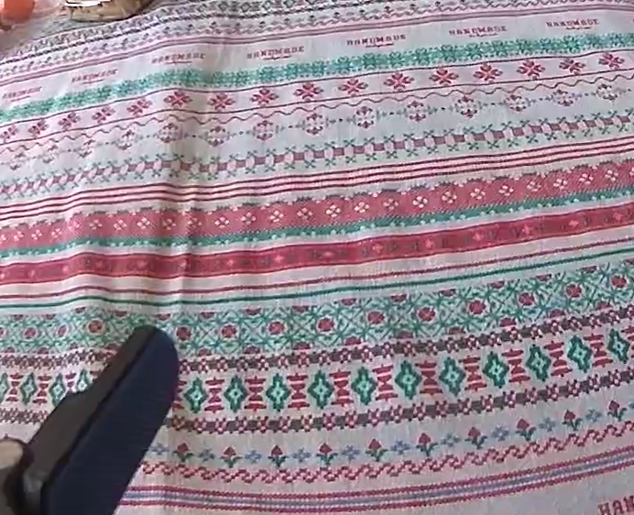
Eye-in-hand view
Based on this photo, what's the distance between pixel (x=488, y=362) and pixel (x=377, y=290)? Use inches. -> Roughly 2 in in a straight line.
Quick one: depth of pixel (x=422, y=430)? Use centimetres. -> Somewhere near 21 cm.
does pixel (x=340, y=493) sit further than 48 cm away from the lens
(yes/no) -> No.
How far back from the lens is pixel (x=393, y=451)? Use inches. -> 8 in or so.
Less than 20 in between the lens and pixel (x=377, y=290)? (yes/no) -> Yes.
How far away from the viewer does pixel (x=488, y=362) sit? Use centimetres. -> Depth: 22 cm.
